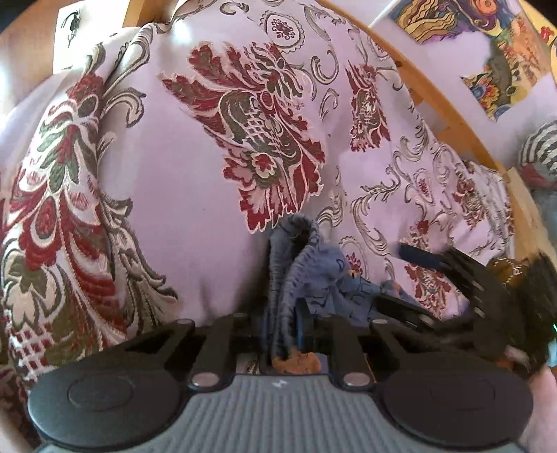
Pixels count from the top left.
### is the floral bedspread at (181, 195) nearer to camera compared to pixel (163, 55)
yes

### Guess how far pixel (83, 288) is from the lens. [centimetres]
about 7.4 centimetres

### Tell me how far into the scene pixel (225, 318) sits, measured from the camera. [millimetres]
about 97 millimetres

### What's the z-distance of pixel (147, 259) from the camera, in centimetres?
about 9.5 centimetres

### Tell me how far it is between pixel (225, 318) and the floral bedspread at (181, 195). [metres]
about 0.058 metres

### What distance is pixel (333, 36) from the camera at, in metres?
about 0.302 metres

